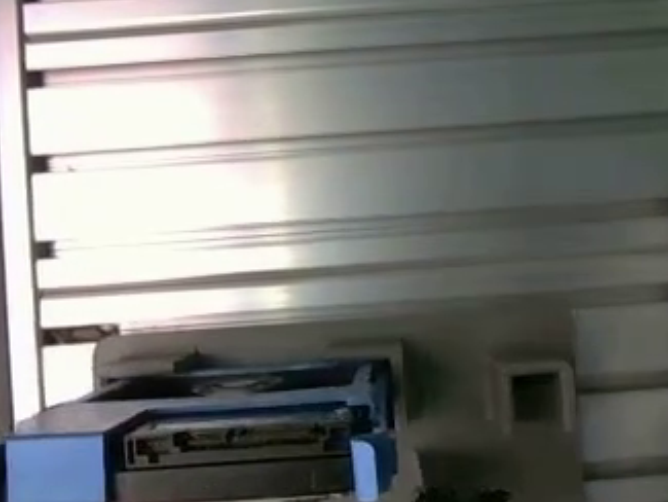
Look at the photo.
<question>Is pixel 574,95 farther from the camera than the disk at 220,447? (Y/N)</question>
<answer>Y</answer>
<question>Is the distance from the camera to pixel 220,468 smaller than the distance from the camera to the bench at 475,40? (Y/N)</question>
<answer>Y</answer>
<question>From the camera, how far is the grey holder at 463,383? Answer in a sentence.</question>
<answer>Relative to the camera, the grey holder at 463,383 sits at a depth of 36.4 cm.</answer>
